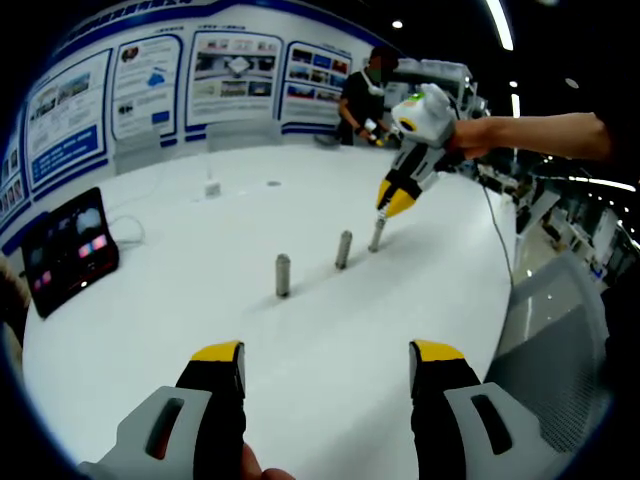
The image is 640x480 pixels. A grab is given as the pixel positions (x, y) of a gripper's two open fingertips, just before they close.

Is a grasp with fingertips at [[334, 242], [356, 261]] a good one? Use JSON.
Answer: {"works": true}

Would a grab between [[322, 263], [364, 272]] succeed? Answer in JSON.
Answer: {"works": false, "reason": "misses"}

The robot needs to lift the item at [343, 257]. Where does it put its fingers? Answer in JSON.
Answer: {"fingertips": [[335, 241], [351, 263]]}

